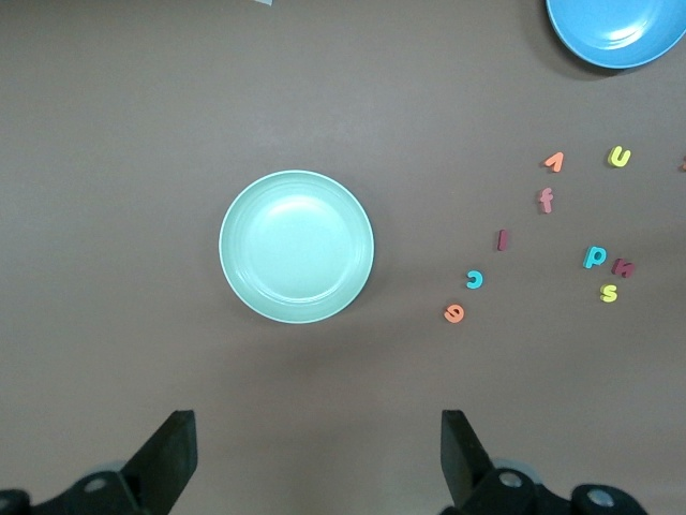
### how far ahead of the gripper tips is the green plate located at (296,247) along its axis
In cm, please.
39.1 centimetres in the pointing direction.

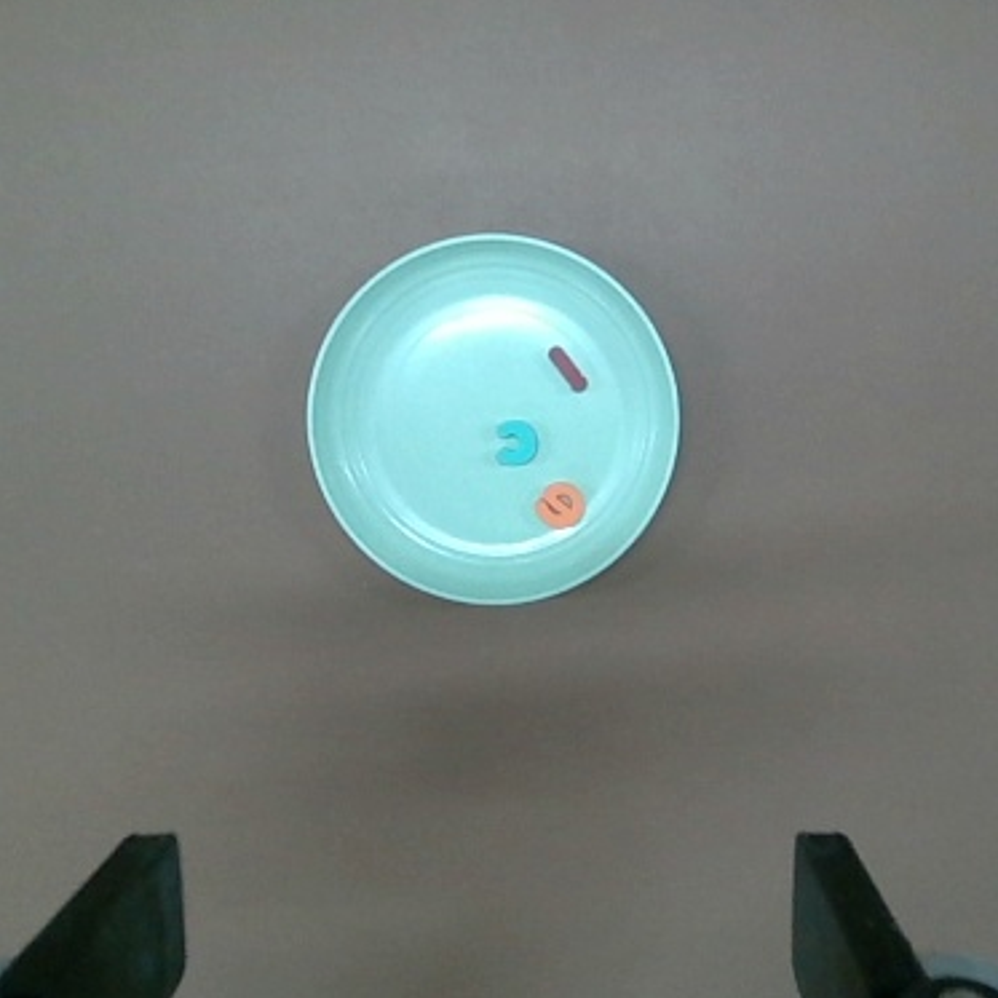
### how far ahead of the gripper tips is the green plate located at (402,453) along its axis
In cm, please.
41.0 centimetres in the pointing direction.

